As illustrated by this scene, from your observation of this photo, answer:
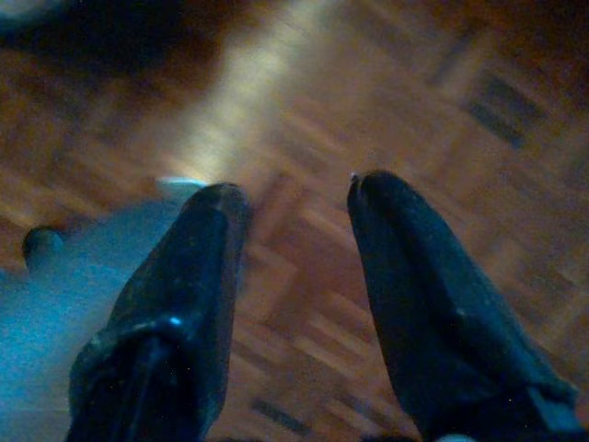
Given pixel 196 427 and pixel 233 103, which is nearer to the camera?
pixel 196 427

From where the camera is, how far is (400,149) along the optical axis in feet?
2.060

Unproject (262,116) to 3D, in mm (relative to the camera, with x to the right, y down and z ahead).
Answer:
(-50, -171, 615)

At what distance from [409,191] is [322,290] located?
0.594 meters

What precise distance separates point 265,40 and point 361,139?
0.730 ft

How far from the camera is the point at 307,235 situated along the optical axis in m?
0.636

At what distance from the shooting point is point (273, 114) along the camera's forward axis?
0.614 metres

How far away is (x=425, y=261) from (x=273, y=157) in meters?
0.572

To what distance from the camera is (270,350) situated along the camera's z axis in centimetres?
68.6

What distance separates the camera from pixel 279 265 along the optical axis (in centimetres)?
64.8

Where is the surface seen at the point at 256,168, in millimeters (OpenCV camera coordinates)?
(-62, -85, 624)

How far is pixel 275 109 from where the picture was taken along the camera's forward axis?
613mm

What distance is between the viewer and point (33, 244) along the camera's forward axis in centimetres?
62.4

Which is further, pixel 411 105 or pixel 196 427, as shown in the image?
pixel 411 105

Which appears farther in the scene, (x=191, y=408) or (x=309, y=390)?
(x=309, y=390)

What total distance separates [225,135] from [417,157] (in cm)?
32.7

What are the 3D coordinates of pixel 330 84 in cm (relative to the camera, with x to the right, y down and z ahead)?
(6.2, -22.2, 60.6)

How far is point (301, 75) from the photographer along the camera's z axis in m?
0.603

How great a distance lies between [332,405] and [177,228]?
2.420 feet

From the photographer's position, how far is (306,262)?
0.647 meters

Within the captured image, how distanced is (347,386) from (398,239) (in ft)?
2.323
